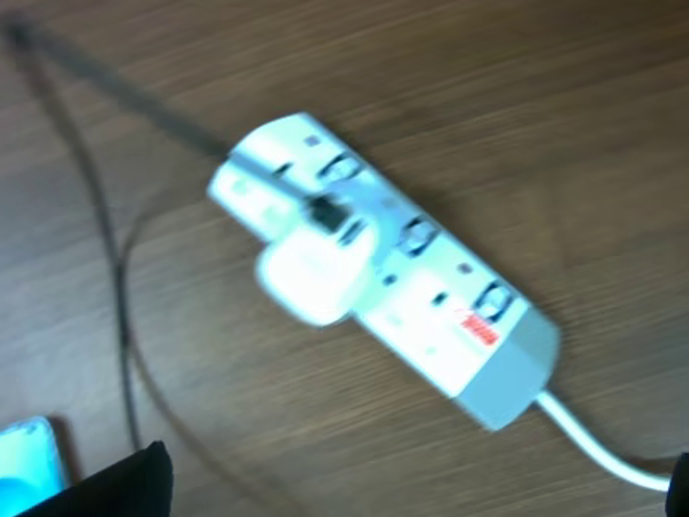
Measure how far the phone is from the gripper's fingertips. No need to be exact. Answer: 309 millimeters
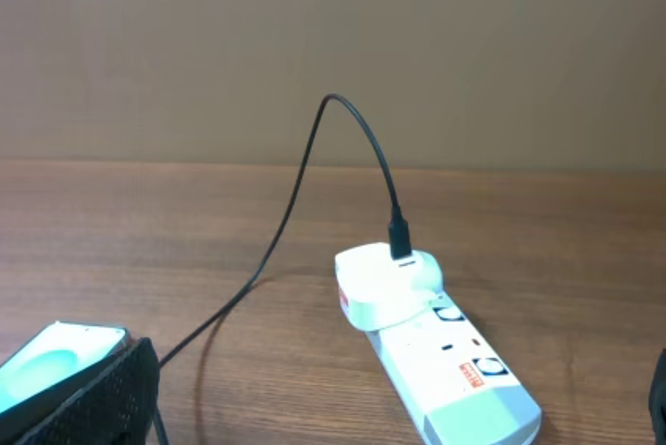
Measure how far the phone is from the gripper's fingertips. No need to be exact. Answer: 362 millimeters
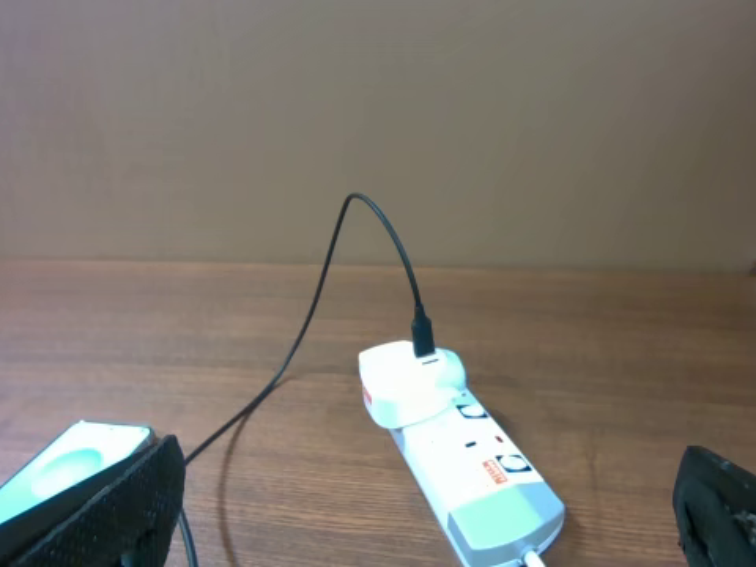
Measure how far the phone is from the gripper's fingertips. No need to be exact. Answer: 364 millimeters
